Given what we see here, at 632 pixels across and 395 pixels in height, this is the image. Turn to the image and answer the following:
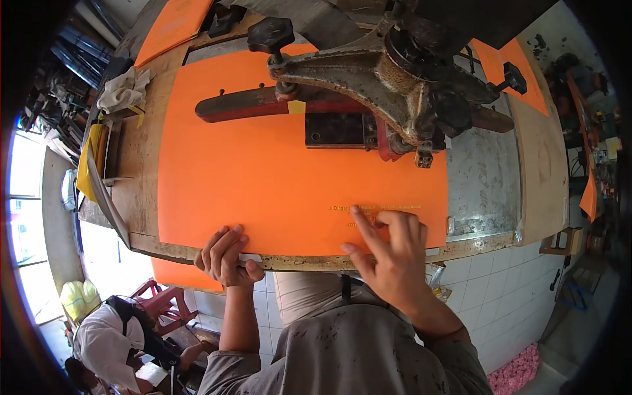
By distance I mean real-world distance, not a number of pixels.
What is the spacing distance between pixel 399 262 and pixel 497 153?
322mm

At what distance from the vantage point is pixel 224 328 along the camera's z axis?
0.334 metres

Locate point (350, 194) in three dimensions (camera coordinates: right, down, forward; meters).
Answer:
(0.041, -0.002, 0.288)

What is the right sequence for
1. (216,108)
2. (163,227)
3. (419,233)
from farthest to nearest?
(163,227) → (419,233) → (216,108)

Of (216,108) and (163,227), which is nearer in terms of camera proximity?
(216,108)

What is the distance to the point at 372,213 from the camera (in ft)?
0.952

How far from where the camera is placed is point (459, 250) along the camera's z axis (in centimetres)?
29.5

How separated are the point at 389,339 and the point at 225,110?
0.422 m

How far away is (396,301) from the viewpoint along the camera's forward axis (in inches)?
9.39

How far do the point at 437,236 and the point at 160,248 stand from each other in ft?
1.631

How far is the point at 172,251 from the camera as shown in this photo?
285 mm

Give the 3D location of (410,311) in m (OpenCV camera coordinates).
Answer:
(0.131, 0.172, 0.244)

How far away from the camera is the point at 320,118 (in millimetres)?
249

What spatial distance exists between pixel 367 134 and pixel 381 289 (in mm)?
202

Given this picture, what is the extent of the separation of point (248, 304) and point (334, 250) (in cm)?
21.9

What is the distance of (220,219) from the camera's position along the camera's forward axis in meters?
0.286

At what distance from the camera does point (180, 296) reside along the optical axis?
981mm

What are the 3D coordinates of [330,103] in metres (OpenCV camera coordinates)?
(0.010, -0.104, 0.212)

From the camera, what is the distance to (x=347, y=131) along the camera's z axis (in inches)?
9.71

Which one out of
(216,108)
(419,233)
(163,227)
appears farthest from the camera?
(163,227)

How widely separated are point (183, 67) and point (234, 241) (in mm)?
372
